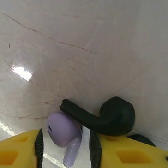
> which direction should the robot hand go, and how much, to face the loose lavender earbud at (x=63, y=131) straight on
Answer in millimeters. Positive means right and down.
(-1, -9)
